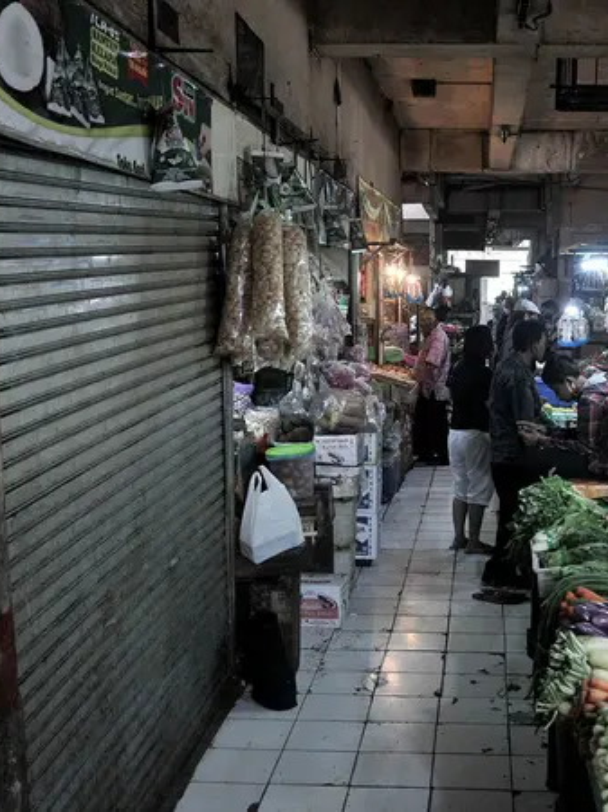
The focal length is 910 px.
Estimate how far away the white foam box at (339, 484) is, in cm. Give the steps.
Opposite edges: (315, 473), (361, 473)
True size ≈ 37.0 cm
Size in pixels = 361 − 315 = 46 px
Distance from the camera = focal length × true size / size in pixels = 910 × 37.0 / 46 = 732.0 cm
